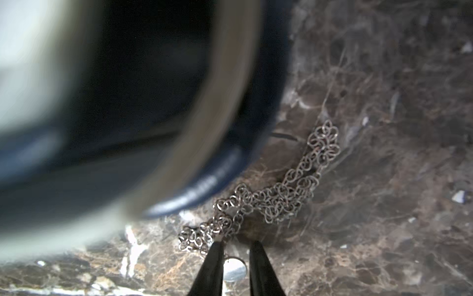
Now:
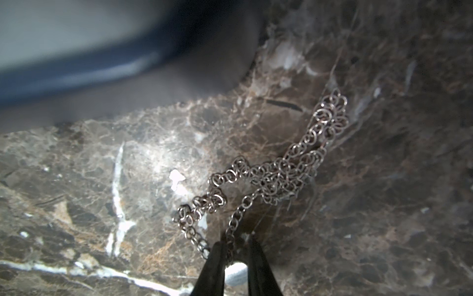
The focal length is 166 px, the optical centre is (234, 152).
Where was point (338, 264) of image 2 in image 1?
[336, 270]
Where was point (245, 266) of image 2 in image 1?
on the gripper
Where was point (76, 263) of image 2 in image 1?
[93, 286]
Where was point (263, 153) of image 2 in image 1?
[263, 179]
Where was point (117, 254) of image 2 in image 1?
[131, 275]
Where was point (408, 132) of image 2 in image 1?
[395, 153]
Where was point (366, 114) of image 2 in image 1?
[356, 140]
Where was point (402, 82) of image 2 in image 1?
[388, 111]
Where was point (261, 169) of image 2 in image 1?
[262, 193]
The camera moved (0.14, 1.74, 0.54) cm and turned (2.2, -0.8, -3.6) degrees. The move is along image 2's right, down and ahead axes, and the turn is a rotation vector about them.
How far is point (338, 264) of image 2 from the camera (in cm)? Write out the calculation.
In image 1: (336, 270)
Lens distortion: small, but non-square pixels can throw off triangulation
Depth ~ 9.4 cm
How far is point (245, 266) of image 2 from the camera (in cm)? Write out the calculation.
In image 1: it moves with the camera, so can't triangulate
Depth ~ 7.0 cm
